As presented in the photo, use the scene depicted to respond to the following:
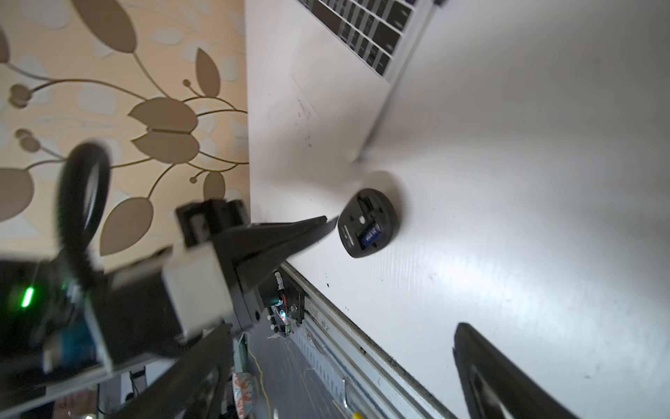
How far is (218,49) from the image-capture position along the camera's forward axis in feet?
2.059

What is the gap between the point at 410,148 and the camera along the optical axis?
206 mm

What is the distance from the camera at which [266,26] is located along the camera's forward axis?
418 mm

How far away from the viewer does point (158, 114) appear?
579mm

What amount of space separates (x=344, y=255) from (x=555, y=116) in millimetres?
224

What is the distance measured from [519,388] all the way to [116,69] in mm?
784

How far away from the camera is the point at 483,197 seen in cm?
16.3

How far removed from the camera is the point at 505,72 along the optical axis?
0.482ft

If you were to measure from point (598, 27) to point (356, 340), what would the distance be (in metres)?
0.316

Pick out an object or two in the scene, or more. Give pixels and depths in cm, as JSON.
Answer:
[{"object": "upside-down black mouse", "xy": [368, 222], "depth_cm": 22.2}]

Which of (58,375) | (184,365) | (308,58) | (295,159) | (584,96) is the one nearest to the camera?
(184,365)

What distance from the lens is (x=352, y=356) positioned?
306 mm

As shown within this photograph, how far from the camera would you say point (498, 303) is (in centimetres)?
16.2

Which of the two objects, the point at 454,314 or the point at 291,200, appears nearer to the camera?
the point at 454,314

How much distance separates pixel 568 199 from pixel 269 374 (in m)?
0.672

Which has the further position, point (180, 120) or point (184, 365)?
point (180, 120)

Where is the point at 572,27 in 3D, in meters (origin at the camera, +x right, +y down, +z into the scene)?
(0.124, -0.088, 0.123)

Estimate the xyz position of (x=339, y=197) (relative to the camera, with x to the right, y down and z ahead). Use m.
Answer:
(0.004, -0.012, 0.293)
